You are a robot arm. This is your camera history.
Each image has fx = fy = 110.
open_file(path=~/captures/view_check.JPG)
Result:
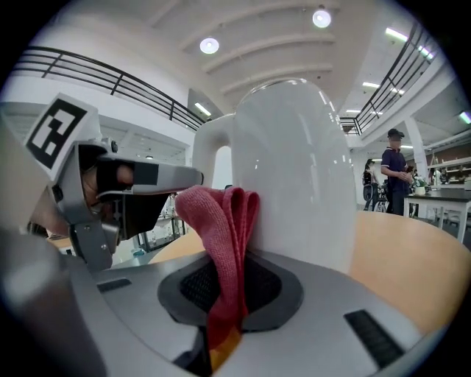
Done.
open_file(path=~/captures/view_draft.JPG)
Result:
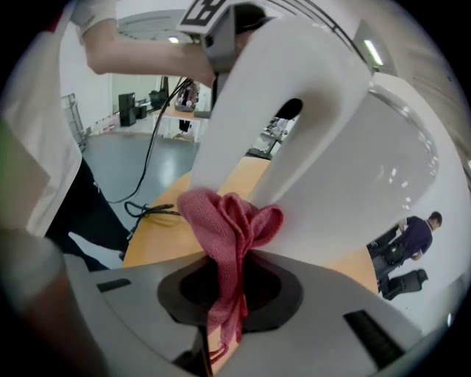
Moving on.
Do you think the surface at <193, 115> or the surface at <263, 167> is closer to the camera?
the surface at <263, 167>
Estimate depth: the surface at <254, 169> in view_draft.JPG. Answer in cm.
43 cm
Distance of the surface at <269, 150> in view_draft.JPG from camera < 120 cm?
no
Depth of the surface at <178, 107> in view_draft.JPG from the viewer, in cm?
203 cm
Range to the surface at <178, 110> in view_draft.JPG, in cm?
204 cm
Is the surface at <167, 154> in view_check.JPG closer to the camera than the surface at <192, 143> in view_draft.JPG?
no
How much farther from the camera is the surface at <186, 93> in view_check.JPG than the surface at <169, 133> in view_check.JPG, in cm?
74 cm
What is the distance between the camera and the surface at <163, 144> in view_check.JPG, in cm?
285 cm
